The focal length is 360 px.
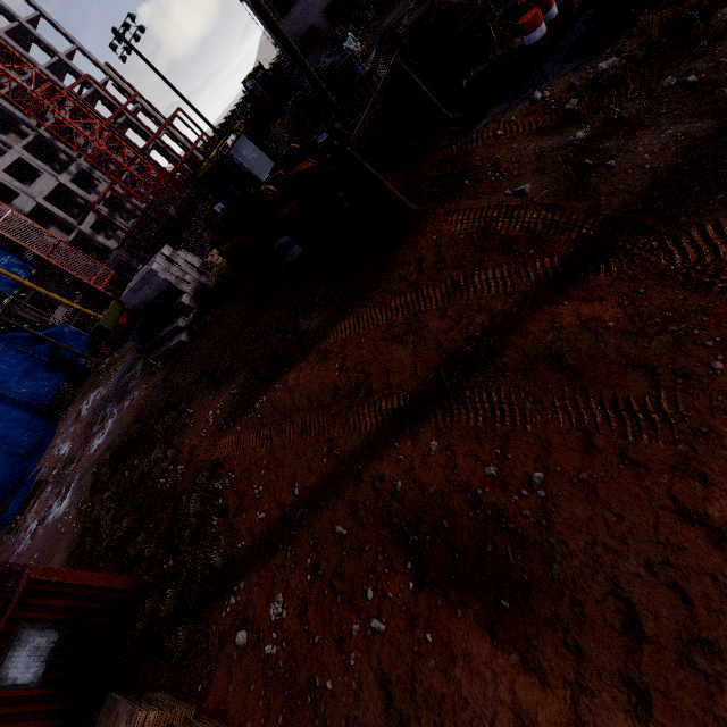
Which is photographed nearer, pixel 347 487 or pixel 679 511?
pixel 679 511

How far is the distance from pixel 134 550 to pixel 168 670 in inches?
169

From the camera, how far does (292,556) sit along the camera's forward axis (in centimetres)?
680

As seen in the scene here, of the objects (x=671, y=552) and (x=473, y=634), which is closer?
(x=671, y=552)

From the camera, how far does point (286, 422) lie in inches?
357

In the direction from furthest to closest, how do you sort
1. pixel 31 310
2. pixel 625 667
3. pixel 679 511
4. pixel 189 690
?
1. pixel 31 310
2. pixel 189 690
3. pixel 679 511
4. pixel 625 667

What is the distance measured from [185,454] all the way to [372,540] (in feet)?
27.2

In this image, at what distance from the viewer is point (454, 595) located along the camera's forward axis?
15.8ft

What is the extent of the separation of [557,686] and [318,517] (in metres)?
4.27

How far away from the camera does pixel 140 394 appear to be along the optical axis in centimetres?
1903

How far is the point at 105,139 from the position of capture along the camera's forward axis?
111 feet

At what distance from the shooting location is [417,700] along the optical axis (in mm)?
4301

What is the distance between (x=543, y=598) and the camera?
414 cm

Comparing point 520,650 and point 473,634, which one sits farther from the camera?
point 473,634

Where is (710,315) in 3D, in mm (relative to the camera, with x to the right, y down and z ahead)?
(4188, -583, 4387)

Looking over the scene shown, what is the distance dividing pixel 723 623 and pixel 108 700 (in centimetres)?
878

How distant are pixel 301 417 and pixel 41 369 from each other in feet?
120

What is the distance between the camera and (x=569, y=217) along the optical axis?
650cm

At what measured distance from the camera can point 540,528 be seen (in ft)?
14.5

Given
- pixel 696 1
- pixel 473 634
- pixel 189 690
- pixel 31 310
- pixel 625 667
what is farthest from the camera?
pixel 31 310

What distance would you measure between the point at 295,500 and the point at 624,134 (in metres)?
9.19

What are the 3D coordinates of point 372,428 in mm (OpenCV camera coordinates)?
(166, 1275, 7094)

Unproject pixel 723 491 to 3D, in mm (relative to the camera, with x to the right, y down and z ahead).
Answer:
(3558, 1265, 3598)
